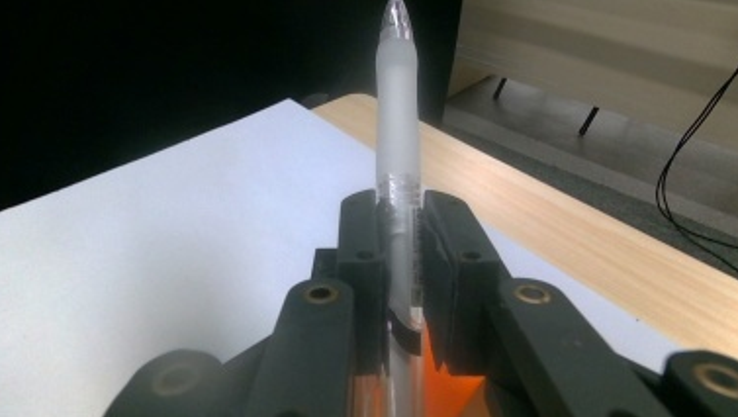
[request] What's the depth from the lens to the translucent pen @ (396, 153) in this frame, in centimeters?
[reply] Depth: 9.5 cm.
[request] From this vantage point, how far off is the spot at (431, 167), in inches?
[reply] That's 16.4 in.
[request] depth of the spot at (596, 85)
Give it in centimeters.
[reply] Maybe 128.6 cm.
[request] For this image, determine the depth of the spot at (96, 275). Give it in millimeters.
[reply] Somewhere near 299 mm.
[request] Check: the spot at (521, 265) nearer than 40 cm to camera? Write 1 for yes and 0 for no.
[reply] 1
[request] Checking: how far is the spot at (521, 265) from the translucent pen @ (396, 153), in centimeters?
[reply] It comes to 22.5 cm.
